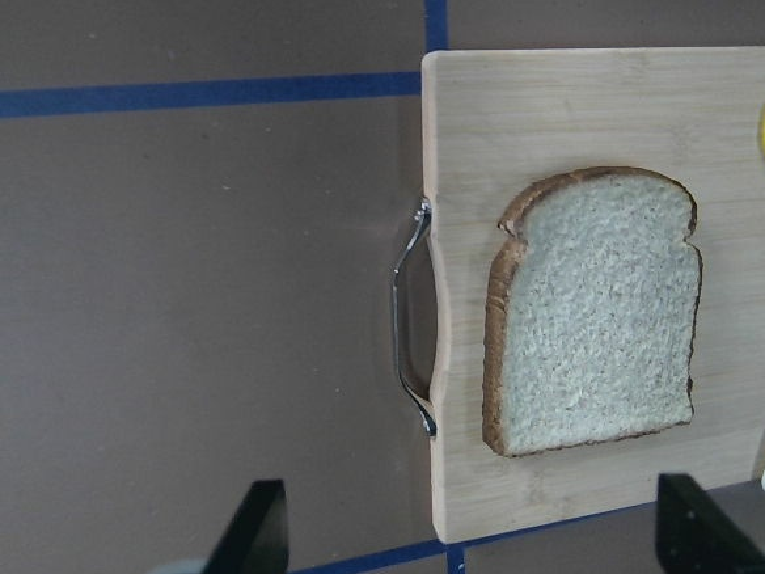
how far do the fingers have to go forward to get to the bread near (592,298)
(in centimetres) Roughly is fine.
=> roughly 13 centimetres
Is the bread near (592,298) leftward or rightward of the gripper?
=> right
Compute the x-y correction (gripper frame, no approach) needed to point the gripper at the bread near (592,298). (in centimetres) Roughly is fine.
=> 7 centimetres right and 3 centimetres up
